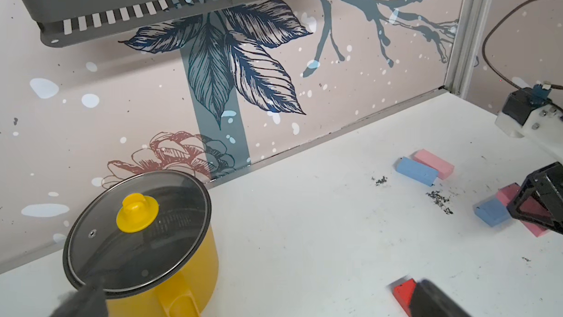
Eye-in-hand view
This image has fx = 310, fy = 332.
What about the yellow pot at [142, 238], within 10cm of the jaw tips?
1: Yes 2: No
2
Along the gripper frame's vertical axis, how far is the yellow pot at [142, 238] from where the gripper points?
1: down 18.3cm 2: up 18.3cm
1
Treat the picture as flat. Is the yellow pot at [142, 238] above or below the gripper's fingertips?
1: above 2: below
1
